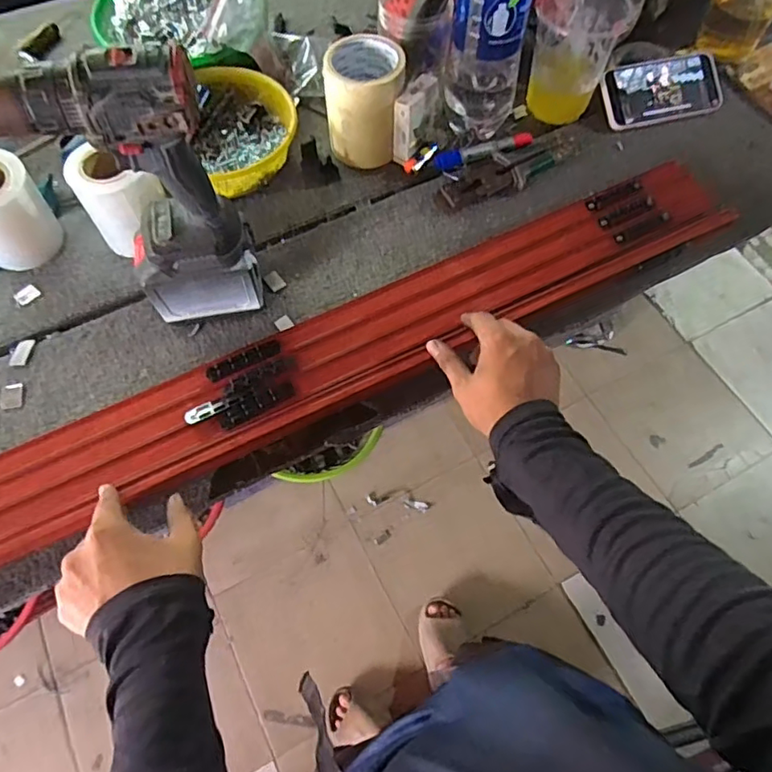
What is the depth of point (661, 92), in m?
0.763
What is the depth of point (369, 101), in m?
0.657
